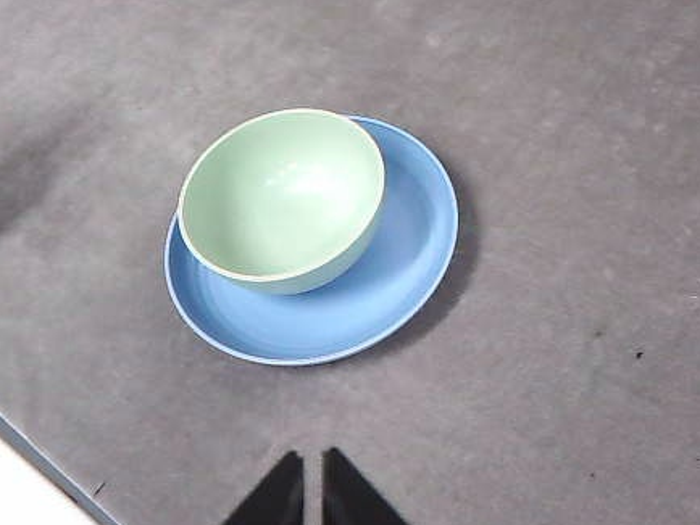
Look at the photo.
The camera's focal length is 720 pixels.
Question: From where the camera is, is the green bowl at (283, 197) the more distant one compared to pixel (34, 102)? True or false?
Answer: false

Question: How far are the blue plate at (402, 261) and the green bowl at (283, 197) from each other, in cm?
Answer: 10.1

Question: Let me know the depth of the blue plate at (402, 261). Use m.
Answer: 0.476

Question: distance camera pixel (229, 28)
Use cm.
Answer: 64.8

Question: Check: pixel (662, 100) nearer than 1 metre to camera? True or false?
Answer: true

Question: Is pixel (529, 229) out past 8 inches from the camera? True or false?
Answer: true

